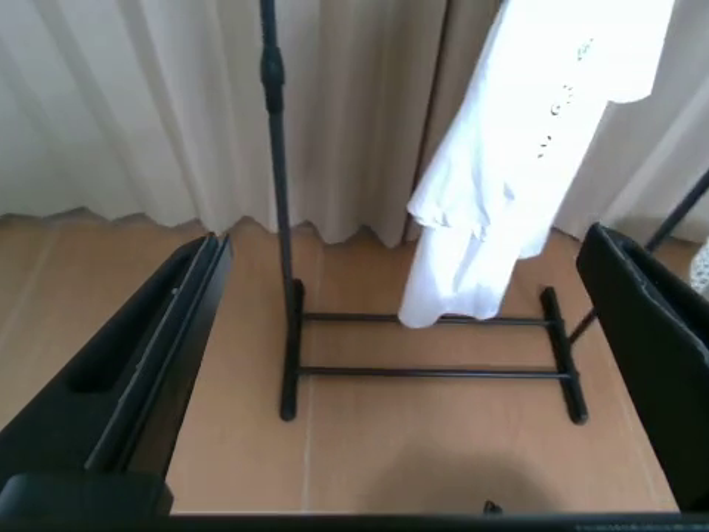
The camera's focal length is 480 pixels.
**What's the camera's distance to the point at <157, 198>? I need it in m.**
1.454 m

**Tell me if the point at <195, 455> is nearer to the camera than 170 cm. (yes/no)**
yes

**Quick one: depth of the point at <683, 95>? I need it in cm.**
108.2 cm

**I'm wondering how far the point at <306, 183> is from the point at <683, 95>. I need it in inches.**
37.8 in

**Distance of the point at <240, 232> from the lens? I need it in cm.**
156.4 cm

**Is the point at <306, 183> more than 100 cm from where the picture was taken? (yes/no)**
yes

